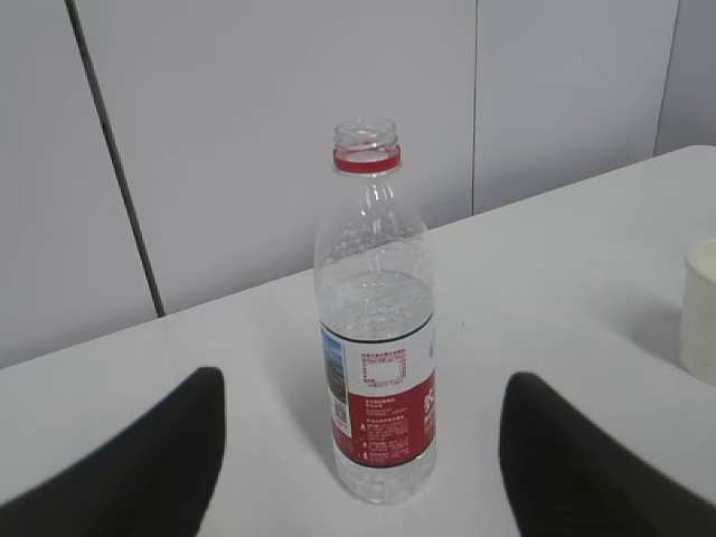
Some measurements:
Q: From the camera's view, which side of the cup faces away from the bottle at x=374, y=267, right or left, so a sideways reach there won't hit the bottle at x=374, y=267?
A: right
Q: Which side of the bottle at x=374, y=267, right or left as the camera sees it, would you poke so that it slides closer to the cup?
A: left
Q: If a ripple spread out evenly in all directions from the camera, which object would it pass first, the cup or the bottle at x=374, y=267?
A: the bottle
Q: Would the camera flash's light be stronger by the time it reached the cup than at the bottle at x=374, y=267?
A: no
